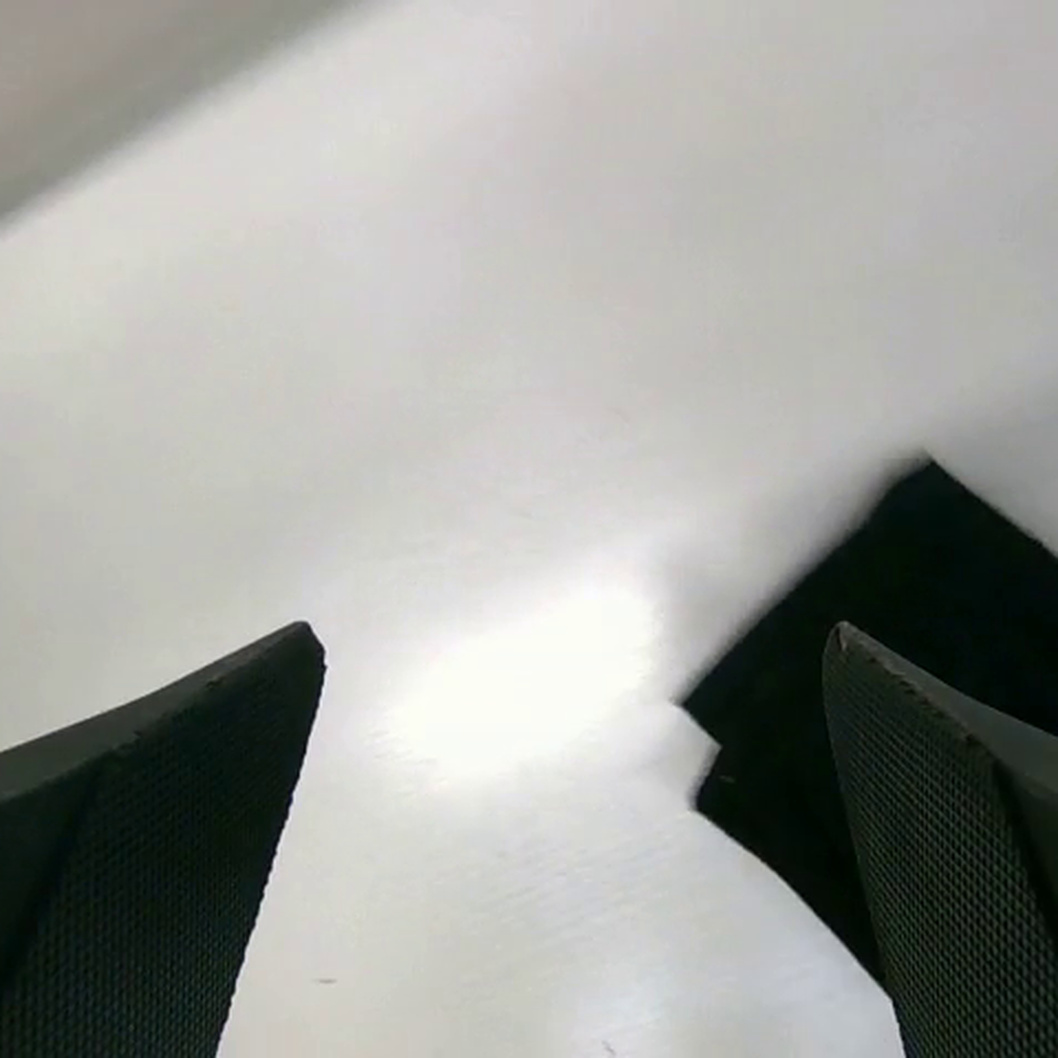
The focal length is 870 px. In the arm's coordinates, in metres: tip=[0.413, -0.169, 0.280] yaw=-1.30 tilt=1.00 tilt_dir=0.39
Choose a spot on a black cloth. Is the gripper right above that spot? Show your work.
Black cloth: at (937, 574)
Spot straight below the gripper: (691, 630)
Error right in the image ≈ 0.109 m
Error up in the image ≈ 0.026 m
Image right, in the arm's axes = (cos(yaw), sin(yaw)) = (cos(-1.30), sin(-1.30)) = (0.267, -0.964)
Image up, in the arm's axes = (-sin(yaw), cos(yaw)) = (0.964, 0.267)
Move = error right · image right + error up · image up = 0.109 · (0.267, -0.964) + 0.026 · (0.964, 0.267) = (0.054, -0.098) m
Goal = tip + move = (0.413, -0.169) + (0.054, -0.098) = (0.467, -0.267) m
Length of the move = √(0.054² + (-0.098)²) = 0.112 m
Lined up (within 0.02 m)? 0.112 ≥ 0.02, so no
